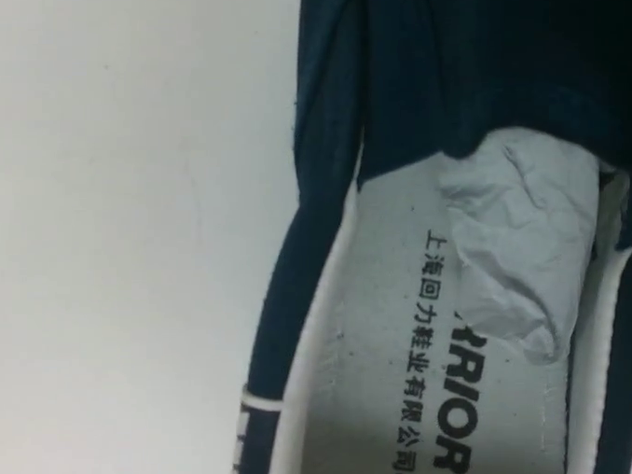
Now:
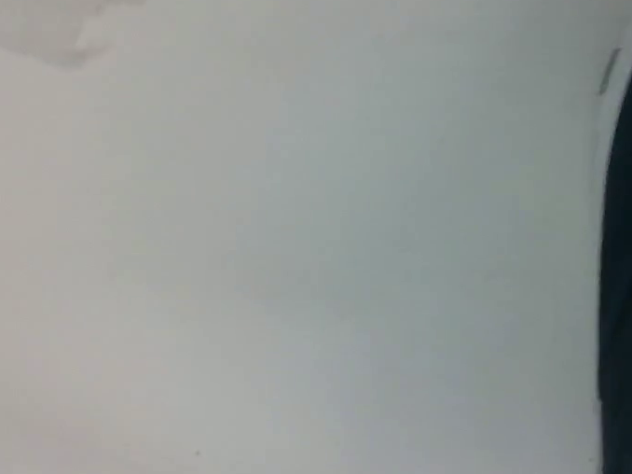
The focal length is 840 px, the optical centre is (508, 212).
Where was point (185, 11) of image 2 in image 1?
out of view
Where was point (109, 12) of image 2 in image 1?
out of view
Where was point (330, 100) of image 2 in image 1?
out of view
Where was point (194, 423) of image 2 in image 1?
out of view
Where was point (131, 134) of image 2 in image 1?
out of view
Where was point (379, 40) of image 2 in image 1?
out of view
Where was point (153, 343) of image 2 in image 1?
out of view
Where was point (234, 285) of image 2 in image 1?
out of view
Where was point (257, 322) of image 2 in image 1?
out of view
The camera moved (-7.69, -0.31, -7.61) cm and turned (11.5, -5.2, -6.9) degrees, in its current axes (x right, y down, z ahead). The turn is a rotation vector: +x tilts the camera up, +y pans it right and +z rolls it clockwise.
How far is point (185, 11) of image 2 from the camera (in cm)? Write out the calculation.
Same point in image 1: out of view, so can't triangulate
Estimated depth ~ 31.7 cm
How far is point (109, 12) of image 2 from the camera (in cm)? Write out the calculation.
Same point in image 1: out of view, so can't triangulate
Estimated depth ~ 32.1 cm
